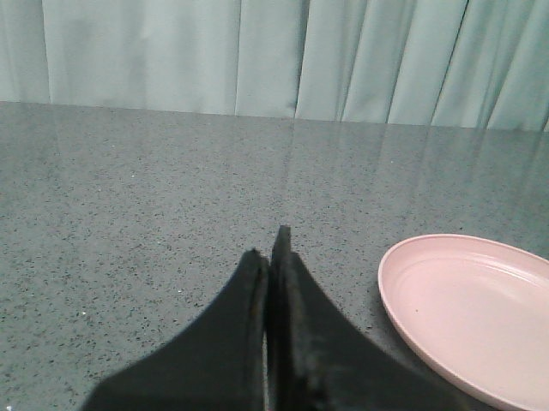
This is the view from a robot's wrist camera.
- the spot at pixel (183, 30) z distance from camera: 719mm
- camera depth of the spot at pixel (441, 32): 785mm
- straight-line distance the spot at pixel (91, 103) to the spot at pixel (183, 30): 209mm
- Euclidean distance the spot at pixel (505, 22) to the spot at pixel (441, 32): 126mm
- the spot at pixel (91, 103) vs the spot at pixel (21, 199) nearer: The spot at pixel (21, 199)
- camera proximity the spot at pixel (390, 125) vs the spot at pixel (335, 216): The spot at pixel (335, 216)
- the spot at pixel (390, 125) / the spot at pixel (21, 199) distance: 646mm
